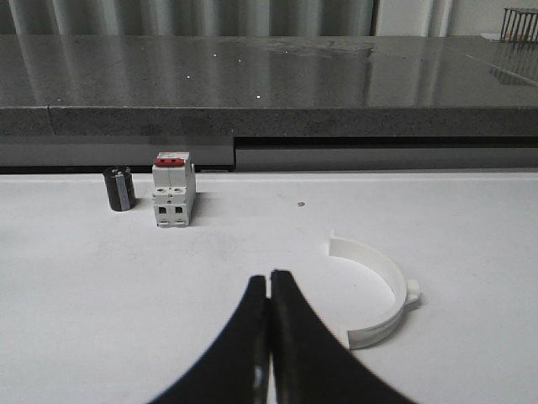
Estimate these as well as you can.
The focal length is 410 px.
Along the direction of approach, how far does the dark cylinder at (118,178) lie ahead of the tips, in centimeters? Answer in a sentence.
Only counting the approach direction, the dark cylinder at (118,178) is forward of the fingertip plane by 35.2 cm.

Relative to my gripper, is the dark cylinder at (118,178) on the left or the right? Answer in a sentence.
Horizontally, the dark cylinder at (118,178) is offset from the gripper to the left.

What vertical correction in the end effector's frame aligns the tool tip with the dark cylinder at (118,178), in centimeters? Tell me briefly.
You'd move 8.2 cm down.

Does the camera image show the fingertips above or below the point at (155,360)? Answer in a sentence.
The fingertips appear above the point at (155,360) in the camera image.

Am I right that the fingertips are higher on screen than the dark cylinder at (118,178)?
No.

